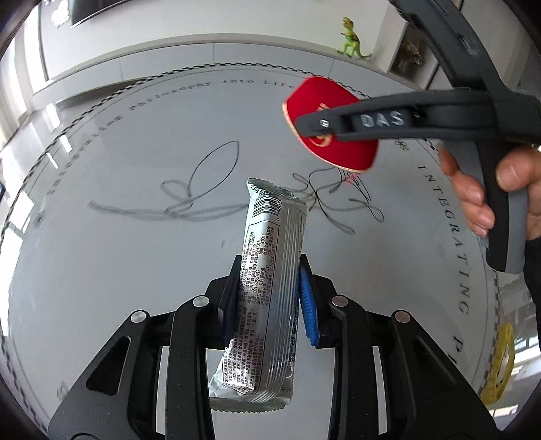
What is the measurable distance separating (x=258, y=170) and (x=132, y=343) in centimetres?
17.9

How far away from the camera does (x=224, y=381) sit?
81 millimetres

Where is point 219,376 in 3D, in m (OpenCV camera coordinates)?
(-0.028, 0.084, 0.084)

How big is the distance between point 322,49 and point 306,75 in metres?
0.800

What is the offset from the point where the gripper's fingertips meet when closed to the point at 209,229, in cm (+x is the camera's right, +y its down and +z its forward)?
(-4.9, -2.5, 2.9)

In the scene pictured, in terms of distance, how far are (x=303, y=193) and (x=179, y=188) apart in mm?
115

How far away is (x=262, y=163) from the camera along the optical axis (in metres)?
0.207

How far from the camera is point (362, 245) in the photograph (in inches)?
6.74

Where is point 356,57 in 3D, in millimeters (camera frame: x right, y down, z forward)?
(512, -958, 911)

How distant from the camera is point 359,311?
71 mm

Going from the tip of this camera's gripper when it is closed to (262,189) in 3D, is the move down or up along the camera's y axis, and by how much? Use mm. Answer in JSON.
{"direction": "up", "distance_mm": 50}

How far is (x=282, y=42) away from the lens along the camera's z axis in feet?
2.700

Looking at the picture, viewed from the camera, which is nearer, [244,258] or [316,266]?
[244,258]

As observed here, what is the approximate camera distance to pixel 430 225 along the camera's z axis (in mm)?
198

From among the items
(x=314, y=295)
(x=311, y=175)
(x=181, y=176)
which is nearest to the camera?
(x=314, y=295)

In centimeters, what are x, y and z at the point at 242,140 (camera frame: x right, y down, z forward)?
(-3.3, -8.6, 22.4)

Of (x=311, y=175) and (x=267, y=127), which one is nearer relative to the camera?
(x=311, y=175)

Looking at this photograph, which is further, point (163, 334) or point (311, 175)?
point (311, 175)

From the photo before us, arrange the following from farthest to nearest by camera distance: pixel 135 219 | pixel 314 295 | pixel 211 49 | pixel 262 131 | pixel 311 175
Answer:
pixel 211 49, pixel 262 131, pixel 311 175, pixel 135 219, pixel 314 295

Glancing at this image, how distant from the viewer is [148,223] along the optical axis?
154 millimetres

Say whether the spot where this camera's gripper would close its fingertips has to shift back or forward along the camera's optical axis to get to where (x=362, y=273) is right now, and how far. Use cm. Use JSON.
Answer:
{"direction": "forward", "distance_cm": 2.6}

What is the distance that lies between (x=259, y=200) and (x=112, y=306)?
0.442 feet

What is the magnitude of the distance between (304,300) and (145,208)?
0.151 m

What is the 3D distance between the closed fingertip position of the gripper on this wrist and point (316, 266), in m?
0.043

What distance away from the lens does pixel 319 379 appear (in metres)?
0.108

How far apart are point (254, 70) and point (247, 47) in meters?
0.700

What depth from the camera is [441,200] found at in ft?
0.747
